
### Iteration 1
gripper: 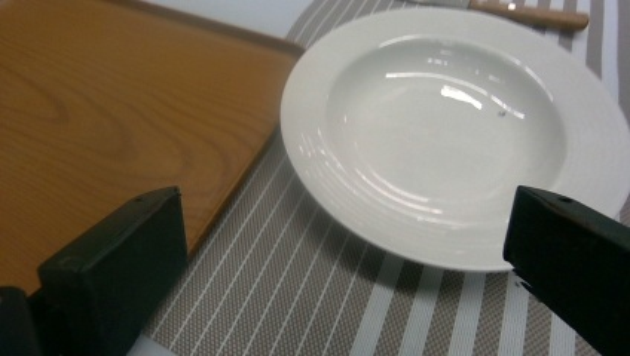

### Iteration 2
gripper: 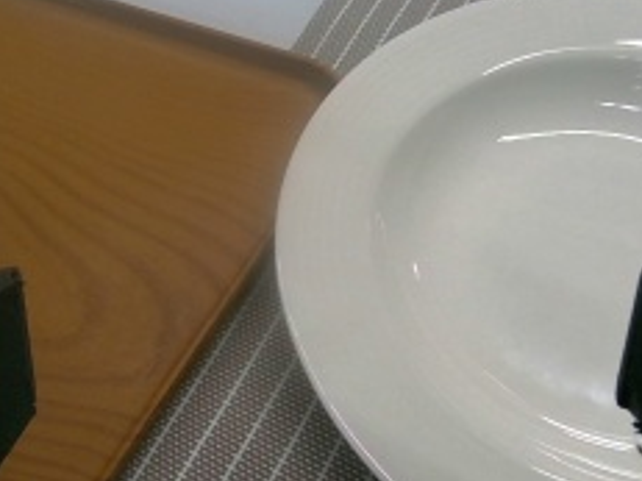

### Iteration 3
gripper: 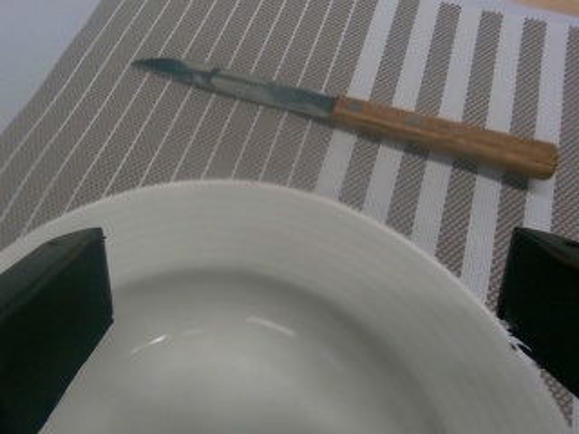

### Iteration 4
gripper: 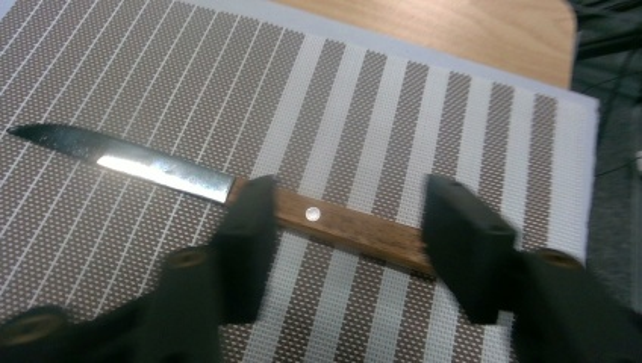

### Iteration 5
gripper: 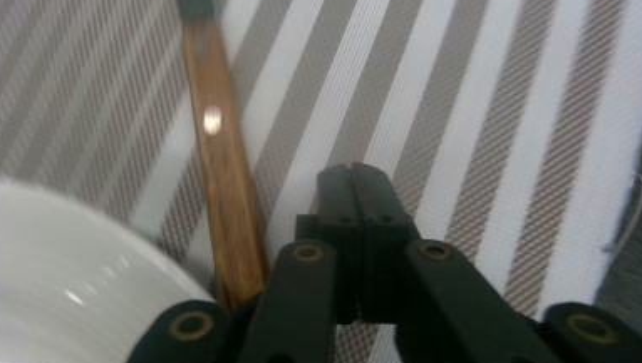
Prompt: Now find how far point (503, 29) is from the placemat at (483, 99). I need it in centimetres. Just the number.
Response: 2.7

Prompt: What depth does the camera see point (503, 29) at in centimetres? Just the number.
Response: 12.6

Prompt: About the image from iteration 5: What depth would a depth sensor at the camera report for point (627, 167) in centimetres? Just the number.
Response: 12.0

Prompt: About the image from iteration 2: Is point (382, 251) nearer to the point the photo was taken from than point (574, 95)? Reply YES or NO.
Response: YES

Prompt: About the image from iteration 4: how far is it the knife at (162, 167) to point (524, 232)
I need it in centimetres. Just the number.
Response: 16.4

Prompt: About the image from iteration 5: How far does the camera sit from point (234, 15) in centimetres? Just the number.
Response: 13.0

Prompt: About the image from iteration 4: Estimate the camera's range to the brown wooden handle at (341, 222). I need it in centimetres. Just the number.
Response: 13.0

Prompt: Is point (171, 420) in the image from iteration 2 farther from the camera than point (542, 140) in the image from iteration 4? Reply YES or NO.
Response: YES

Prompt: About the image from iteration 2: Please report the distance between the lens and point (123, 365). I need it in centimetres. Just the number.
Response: 20.2

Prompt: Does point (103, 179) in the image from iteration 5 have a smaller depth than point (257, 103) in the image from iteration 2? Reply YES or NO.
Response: YES

